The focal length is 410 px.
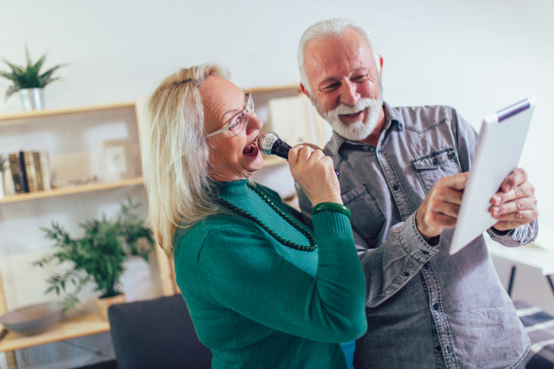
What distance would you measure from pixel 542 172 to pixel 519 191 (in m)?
2.60

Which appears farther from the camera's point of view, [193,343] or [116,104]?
[116,104]

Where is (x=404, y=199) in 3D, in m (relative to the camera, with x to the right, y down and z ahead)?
(0.37, 0.04, 1.17)

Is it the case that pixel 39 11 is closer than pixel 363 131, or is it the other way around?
pixel 363 131

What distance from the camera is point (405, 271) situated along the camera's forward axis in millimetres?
1008

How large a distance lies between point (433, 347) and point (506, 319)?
24cm

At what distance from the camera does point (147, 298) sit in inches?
110

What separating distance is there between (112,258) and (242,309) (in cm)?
185

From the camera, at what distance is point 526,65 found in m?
3.00

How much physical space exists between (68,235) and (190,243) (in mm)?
1991

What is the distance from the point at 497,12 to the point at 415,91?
2.70ft

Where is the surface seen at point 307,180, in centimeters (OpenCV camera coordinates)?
(7, -1, 94)

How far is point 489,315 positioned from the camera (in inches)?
43.7

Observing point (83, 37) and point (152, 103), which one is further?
point (83, 37)

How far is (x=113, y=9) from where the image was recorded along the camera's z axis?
8.75ft

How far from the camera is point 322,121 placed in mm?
2754

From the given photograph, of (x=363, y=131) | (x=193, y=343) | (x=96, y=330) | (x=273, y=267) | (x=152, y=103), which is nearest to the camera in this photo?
(x=273, y=267)

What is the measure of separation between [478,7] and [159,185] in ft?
9.65

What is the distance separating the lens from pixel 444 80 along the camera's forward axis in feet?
9.80

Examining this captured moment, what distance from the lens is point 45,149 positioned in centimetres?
268

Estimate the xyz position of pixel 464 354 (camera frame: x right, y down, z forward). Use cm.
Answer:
(49, 45, 107)

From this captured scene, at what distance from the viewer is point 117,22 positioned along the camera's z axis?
8.79 ft

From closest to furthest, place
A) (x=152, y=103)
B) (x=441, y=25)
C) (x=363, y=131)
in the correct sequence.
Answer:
1. (x=152, y=103)
2. (x=363, y=131)
3. (x=441, y=25)
